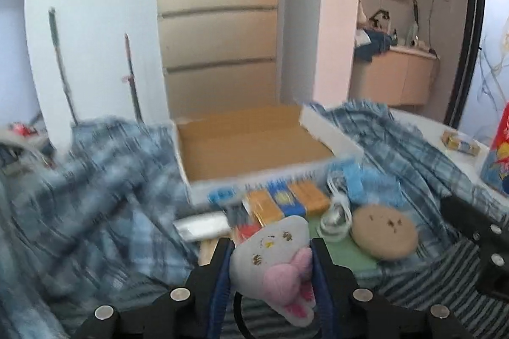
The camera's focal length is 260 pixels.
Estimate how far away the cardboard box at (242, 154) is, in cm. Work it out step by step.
Real span ~ 25.6 cm
Edge pixels: (180, 169), (341, 132)
Span in the image = sqrt((341 - 180)**2 + (169 - 132)**2) = 165 px
Distance = focal length * real span / span in the image = 260 * 25.6 / 165 = 40.3 cm
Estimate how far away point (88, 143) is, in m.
0.366
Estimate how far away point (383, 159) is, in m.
0.418
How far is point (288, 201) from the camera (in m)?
0.294
